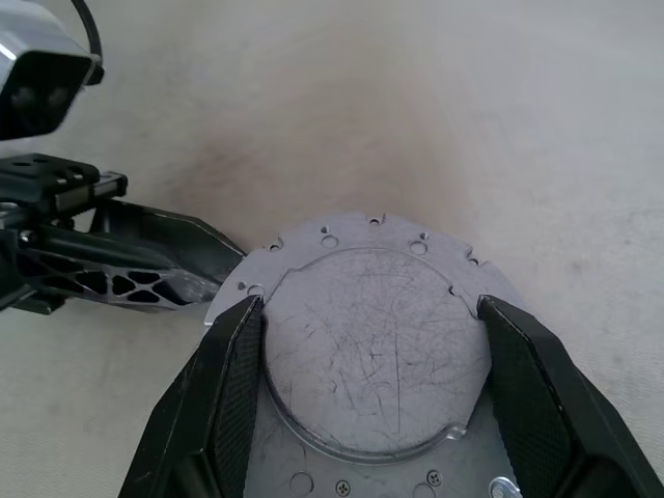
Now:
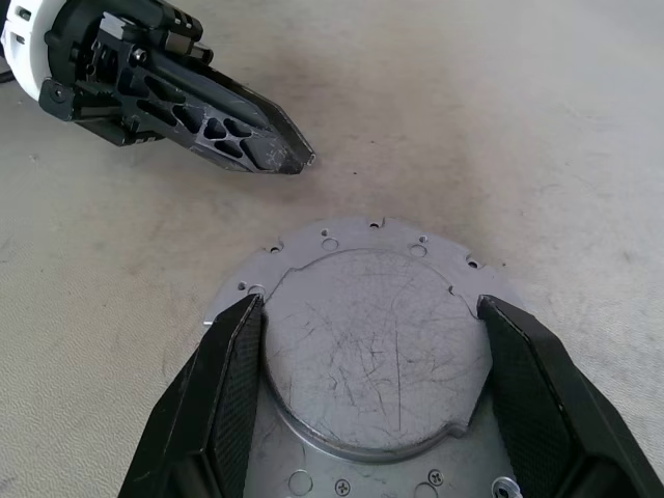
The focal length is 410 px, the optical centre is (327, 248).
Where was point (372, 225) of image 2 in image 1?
moved
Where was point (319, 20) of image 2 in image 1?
[225, 93]
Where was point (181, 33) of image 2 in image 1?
[72, 188]
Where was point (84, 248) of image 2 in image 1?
[39, 414]
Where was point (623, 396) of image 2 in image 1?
hidden
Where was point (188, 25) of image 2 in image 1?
[78, 177]
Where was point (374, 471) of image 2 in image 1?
moved
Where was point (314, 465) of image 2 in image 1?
moved
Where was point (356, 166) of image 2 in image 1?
hidden
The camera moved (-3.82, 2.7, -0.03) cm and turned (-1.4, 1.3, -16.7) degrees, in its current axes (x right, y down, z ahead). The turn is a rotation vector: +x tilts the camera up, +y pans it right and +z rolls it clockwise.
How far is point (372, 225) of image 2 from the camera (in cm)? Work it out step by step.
In image 1: it moved, so can't triangulate
Depth by eye ≈ 12.5 cm
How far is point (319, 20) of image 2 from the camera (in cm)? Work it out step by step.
In image 1: (225, 93)
Lens distortion: small
Without the rotation = (225, 93) rotated by (1.4, -1.3, 16.7) degrees = (265, 56)
Shift in x = 265 − 319 = -54 px
Pixels from centre = 265 − 327 = -62 px
Depth = (focal length × move right − pixels from centre × move ahead) ÷ shift = (410 × (-3.82) − (-62) × (-0.03)) ÷ (-54) = (-1566.2 − 1.86) ÷ (-54) = -1568.06 ÷ (-54) = 29.0 cm
